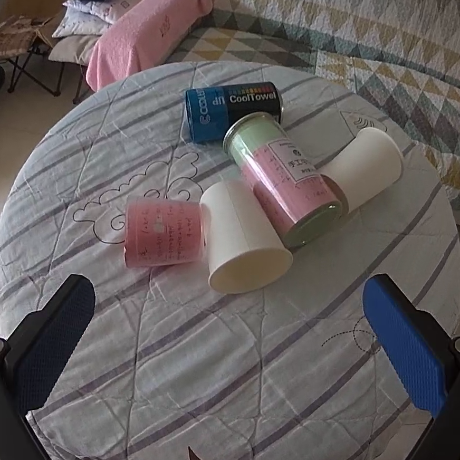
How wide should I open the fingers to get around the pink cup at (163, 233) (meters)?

approx. 0.067 m

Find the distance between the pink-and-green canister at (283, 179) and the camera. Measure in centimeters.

approx. 30.0 cm

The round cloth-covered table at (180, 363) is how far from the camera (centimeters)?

approx. 25.1 cm

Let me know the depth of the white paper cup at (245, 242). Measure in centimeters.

approx. 25.1 cm

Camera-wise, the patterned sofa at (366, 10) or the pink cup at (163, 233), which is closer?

the pink cup

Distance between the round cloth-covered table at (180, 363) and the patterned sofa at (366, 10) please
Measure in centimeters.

approx. 133.6 cm

